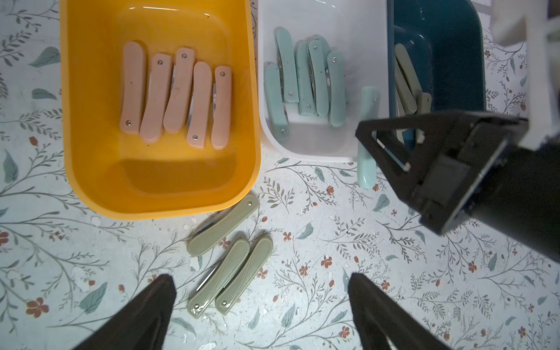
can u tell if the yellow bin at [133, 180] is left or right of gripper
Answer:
Left.
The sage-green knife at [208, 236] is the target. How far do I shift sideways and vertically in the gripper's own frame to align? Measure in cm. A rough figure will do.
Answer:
7cm left, 8cm down.
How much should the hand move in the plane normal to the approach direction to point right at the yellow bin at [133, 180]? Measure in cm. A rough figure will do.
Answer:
15cm left, 2cm down.
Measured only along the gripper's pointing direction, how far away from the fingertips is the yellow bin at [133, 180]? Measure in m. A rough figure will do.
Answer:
0.14m.
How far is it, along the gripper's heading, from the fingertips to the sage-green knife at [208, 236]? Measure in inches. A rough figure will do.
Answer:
5in.
